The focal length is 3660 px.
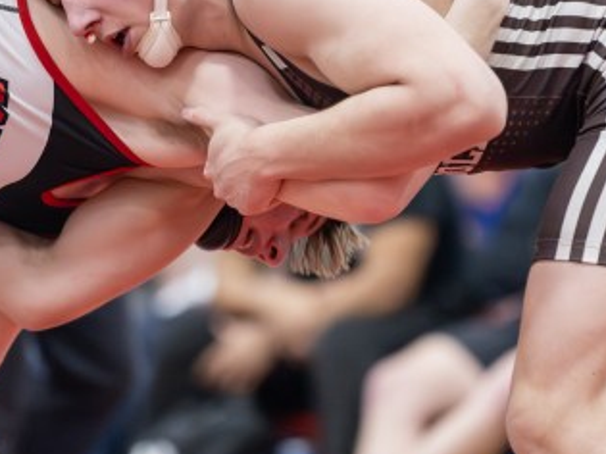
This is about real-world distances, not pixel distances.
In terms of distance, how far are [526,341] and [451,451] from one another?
15.5 feet

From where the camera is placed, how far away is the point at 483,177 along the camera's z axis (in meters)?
13.6

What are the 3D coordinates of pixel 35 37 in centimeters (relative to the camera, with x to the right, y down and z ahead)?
(-46, -32, 624)

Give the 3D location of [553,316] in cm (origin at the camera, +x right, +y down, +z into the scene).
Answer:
(40, 14, 594)

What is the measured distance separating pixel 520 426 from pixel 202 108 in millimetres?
766

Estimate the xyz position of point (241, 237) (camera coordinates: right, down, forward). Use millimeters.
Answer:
(-114, 20, 6817)

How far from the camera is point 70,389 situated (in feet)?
30.6

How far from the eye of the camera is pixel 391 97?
5703 millimetres

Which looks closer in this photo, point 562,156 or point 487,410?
point 562,156

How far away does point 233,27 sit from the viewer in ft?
20.4

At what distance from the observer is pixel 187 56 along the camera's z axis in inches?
247

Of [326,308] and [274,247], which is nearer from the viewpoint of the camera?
[274,247]

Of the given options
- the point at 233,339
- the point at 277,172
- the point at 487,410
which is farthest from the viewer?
the point at 233,339

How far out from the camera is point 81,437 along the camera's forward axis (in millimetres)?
9497

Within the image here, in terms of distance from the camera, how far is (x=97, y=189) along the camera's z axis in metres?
6.69

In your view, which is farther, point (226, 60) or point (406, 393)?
point (406, 393)

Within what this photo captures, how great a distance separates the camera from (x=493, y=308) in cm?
1176

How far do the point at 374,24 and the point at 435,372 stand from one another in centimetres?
550

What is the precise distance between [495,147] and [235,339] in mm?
6337

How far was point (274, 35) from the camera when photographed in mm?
5977

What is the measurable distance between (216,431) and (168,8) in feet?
20.5

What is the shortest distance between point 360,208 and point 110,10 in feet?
1.73

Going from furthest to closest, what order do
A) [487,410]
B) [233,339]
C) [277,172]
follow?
[233,339], [487,410], [277,172]
